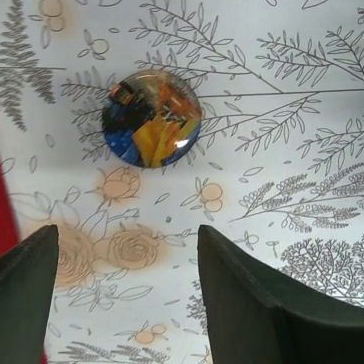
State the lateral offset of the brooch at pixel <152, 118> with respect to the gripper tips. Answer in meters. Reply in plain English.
Laterally, the brooch at pixel <152, 118> lies away from the gripper tips by 0.011m right.
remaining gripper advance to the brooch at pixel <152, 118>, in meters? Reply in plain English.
In the pointing direction, the distance still to close between the jaws and the brooch at pixel <152, 118> is 0.049m.
